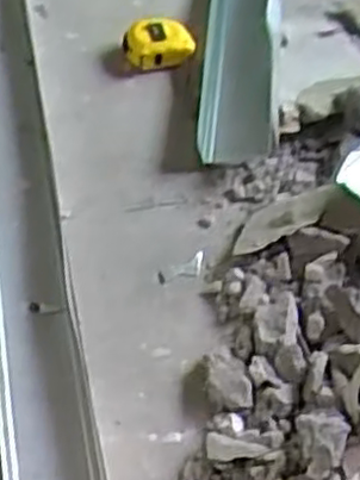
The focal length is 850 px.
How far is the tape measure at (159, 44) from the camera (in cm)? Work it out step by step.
Endpoints: (121, 44), (196, 44)
Physical size ≈ 8.9 cm
Size in the image = 196 - 121 = 75 px
Distance = focal length * physical size / size in the image = 850 * 8.9 / 75 = 100.9 cm
